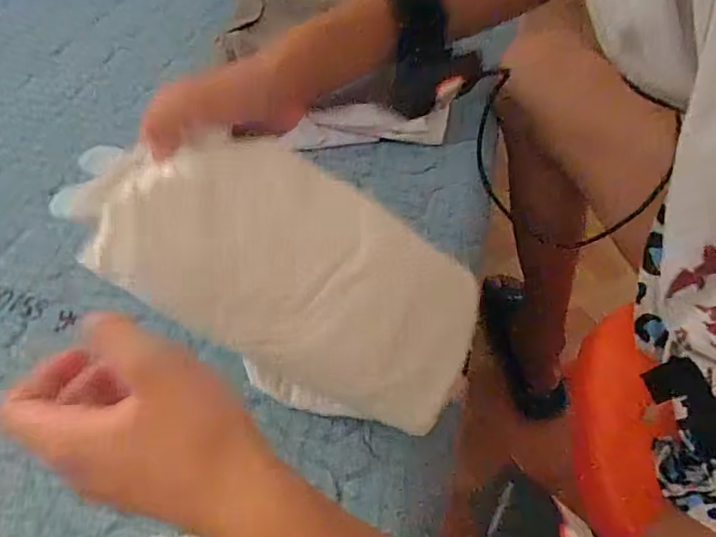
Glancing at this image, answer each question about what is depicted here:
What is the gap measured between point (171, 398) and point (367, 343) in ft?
0.504

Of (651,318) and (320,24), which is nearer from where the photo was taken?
(320,24)

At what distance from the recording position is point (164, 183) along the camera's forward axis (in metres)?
0.330

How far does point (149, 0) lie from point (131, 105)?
0.396 m

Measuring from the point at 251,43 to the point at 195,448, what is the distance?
557 millimetres

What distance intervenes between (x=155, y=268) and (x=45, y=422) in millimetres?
115

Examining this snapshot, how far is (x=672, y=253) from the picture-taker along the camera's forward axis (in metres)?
0.310

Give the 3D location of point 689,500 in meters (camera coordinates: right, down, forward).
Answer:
(0.251, 0.175, 0.382)

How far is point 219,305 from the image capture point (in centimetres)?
32.4

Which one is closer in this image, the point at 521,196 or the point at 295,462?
the point at 295,462

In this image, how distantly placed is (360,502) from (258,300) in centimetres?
15.6

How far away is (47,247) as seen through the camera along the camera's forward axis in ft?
1.652

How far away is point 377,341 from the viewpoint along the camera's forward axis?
0.344 m

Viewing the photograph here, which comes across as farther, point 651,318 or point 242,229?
point 651,318

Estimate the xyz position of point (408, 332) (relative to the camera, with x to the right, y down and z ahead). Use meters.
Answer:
(0.034, 0.043, 0.350)

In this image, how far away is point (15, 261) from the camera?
493 mm

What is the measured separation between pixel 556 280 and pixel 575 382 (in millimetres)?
114

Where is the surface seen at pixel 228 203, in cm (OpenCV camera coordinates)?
(-8.2, -4.1, 33.8)

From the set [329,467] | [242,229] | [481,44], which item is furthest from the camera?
[481,44]

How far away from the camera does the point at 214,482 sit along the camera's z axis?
0.199 m

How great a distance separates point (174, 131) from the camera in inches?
13.42

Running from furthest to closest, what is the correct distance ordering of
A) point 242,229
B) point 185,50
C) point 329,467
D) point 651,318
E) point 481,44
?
point 185,50, point 651,318, point 481,44, point 329,467, point 242,229

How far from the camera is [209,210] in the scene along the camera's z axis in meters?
0.332
